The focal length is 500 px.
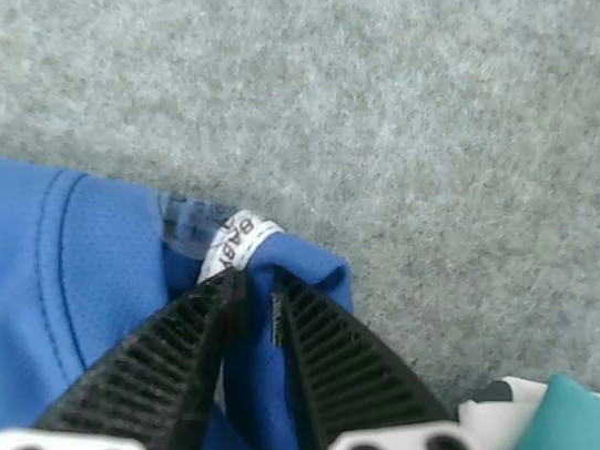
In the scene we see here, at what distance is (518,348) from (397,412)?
6.3 cm

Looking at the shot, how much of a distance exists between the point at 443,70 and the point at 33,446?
11.4 cm

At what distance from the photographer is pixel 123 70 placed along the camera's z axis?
0.383 feet

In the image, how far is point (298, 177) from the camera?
0.124 m

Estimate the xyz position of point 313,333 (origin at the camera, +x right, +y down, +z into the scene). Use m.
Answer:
(0.003, 0.023, 0.106)

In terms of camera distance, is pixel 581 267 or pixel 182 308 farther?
pixel 581 267

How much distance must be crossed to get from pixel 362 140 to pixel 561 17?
0.057m

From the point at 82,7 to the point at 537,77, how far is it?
0.361ft

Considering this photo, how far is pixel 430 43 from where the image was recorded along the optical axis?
0.403 feet

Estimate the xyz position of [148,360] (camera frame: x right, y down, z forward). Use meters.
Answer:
(-0.029, 0.026, 0.095)

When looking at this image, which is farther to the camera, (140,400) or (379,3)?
(379,3)

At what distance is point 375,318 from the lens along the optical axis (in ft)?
0.428

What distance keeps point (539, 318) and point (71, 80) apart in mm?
131

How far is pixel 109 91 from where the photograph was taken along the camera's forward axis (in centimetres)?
11.7

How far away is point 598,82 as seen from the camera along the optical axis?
0.420 feet

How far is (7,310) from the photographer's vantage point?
0.336ft

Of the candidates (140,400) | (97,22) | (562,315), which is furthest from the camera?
(562,315)

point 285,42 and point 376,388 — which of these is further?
point 285,42

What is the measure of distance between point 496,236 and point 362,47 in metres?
0.058

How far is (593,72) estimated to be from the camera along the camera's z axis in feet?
0.419

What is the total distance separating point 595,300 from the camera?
0.136m

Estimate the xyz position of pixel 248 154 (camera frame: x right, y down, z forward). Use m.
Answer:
(-0.012, -0.017, 0.122)

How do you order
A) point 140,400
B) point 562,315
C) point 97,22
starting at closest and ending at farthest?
point 140,400 < point 97,22 < point 562,315
